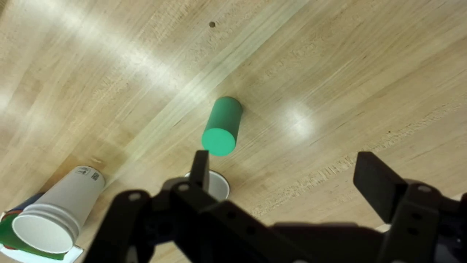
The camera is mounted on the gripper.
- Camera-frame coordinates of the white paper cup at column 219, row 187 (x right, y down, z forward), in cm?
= (-2.1, 8.4, 40.4)
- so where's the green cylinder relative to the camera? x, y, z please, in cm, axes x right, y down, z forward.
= (-1.3, -0.1, 27.4)
